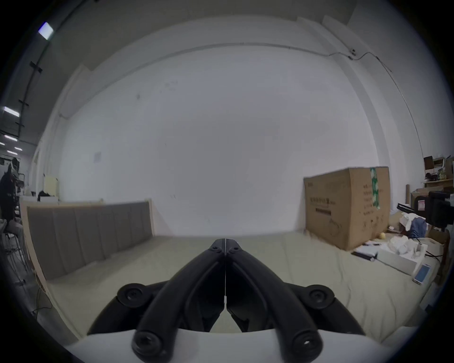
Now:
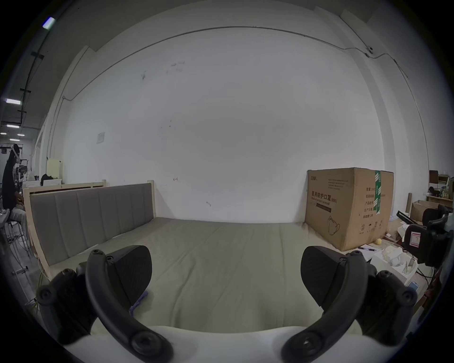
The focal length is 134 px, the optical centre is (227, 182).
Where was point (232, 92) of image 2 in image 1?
[224, 107]
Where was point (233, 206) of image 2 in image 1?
[232, 220]
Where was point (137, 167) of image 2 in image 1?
[133, 186]
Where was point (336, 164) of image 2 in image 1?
[331, 168]
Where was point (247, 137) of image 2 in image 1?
[241, 150]
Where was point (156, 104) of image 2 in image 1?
[150, 122]
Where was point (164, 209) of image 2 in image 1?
[162, 227]
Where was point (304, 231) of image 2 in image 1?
[307, 238]
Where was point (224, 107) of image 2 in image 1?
[217, 123]
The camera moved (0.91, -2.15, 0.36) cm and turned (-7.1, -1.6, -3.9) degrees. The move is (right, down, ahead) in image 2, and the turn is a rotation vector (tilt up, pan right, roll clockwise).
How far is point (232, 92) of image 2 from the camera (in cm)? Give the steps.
Match in image 1: (224, 107)
Lens distortion: too large to triangulate
Estimated depth: about 114.8 cm
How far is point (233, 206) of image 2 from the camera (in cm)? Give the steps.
Match in image 1: (232, 220)
Lens distortion: small
Without the rotation = (232, 220) rotated by (7.1, 1.6, 3.9) degrees = (234, 203)
Shift in y = 203 - 206 = -3 px, too small to triangulate
Estimated depth: about 119.7 cm
